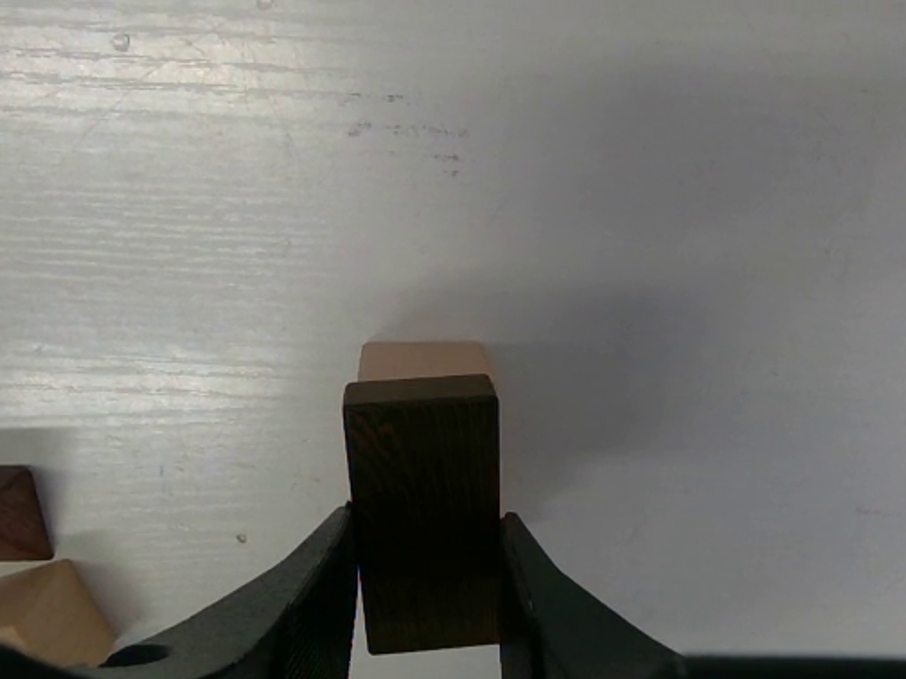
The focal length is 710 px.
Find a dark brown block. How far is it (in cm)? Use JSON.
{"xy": [425, 509], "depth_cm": 14.1}
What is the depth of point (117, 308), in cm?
16.6
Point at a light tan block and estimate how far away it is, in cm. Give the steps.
Pixel: (425, 360)
Opposite edges: (359, 362), (487, 356)
Size in the image = sqrt((487 - 359)^2 + (362 - 356)^2) = 128 px
Actual size: about 3.0 cm
Distance from the camera = focal length * actual size / size in the image = 710 * 3.0 / 128 = 16.6 cm
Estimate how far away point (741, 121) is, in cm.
15.8
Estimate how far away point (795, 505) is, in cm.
20.0
